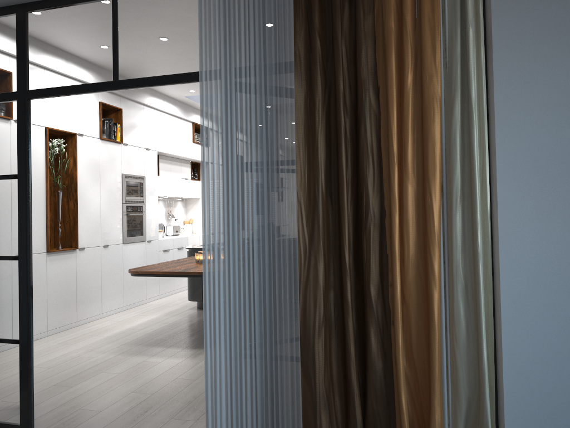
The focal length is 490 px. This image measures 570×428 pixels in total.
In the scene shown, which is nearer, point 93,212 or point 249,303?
point 249,303

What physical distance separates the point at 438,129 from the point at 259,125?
0.84 meters

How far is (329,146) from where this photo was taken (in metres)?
2.22

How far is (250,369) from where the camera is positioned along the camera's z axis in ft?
7.84

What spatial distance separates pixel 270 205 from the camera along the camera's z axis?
2.36 m

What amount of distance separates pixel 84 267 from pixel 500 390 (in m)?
5.34

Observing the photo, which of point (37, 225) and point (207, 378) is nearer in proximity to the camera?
point (207, 378)

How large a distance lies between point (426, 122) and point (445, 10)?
1.67ft

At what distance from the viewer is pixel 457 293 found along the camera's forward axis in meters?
2.09

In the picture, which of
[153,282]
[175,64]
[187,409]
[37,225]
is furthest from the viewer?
[153,282]

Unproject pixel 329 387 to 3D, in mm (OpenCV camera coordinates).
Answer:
(194, 808, 2141)

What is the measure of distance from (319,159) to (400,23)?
0.70 meters

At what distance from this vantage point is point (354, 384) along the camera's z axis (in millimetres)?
2107

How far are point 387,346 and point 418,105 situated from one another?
1.06 m

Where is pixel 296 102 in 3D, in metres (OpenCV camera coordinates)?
(0.05, -0.44, 2.21)

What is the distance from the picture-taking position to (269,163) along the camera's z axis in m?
2.37

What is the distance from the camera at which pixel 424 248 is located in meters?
2.11

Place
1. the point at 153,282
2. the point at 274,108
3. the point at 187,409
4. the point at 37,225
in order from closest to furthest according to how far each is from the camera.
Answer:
the point at 274,108, the point at 187,409, the point at 37,225, the point at 153,282

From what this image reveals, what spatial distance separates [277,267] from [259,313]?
0.81 feet

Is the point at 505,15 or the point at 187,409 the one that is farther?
the point at 187,409

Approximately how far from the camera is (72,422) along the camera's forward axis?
128 inches

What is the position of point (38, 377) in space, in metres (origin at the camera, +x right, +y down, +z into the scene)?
(-2.08, 1.49, 4.17)

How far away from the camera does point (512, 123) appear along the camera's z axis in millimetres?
2123
